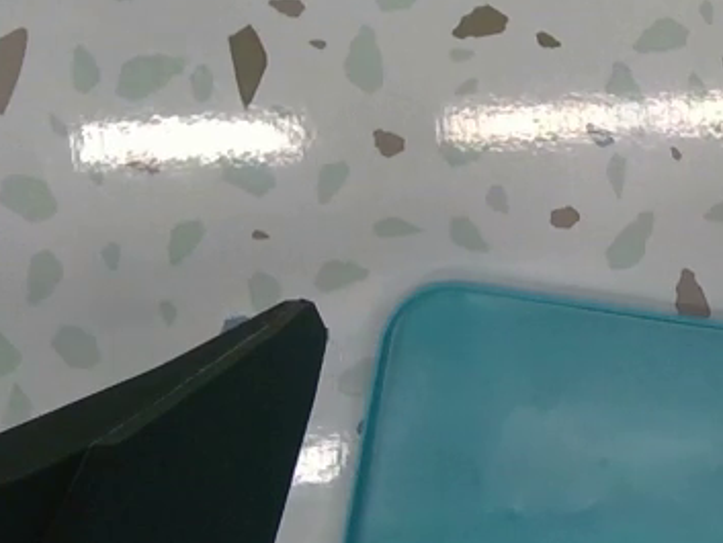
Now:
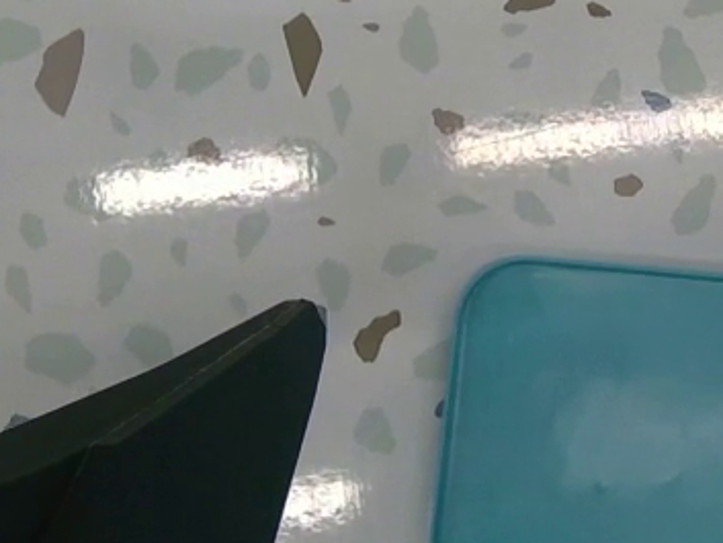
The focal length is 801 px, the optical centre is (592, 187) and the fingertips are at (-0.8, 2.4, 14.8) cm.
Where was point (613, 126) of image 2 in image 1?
[554, 156]
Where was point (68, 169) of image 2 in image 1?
[4, 167]
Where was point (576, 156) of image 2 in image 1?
[515, 185]
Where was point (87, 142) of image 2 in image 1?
[24, 141]
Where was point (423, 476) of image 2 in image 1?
[338, 490]
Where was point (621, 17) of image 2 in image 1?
[571, 48]
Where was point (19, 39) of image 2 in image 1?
out of view
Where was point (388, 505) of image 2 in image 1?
[303, 515]
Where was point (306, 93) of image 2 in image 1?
[248, 106]
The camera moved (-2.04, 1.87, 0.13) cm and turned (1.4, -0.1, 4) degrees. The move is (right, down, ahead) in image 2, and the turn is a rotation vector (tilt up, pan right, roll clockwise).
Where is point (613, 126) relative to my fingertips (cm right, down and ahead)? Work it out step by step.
In image 1: (554, 156)
Lens distortion: small
Corrected for the turn = (554, 156) rotated by (-1.4, 0.1, -4) degrees = (554, 178)
Parallax in x = 554 - 613 = -59 px
Pixels from centre = 554 - 592 = -38 px
Depth = (focal length · move right - pixels from centre · move ahead) / parallax = (801 · (-2.04) - (-38) · 0.13) / (-59) = (-1634.04 - (-4.94)) / (-59) = -1629.1 / (-59) = 27.6 cm
Right of the camera = (x - centre x) · depth / focal length = (613 - 592) · 27.6 / 801 = 0.7 cm
Down from the camera = (y - centre y) · depth / focal length = (126 - 187) · 27.6 / 801 = -2.1 cm
From the fingertips = (right, down, depth) - fingertips = (0.7, -2.1, 27.6) - (-0.8, 2.4, 14.8) = (1.5, -4.5, 12.8) cm
Between the fingers? no
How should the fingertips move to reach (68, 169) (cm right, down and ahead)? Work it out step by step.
In image 1: (4, 167)
Lens distortion: small
Corrected for the turn = (4, 167) rotated by (-1.4, 0.1, -4) degrees = (7, 228)
Parallax in x = 7 - 68 = -61 px
Pixels from centre = 7 - 592 = -585 px
Depth = (focal length · move right - pixels from centre · move ahead) / parallax = (801 · (-2.04) - (-585) · 0.13) / (-61) = (-1634.04 - (-76.05)) / (-61) = -1557.99 / (-61) = 25.5 cm
Right of the camera ≈ -16.9 cm
Down from the camera ≈ -0.6 cm
From the fingertips = (right, down, depth) - fingertips = (-16.9, -0.6, 25.5) - (-0.8, 2.4, 14.8) = (-16.1, -3.0, 10.7) cm
Between the fingers? no
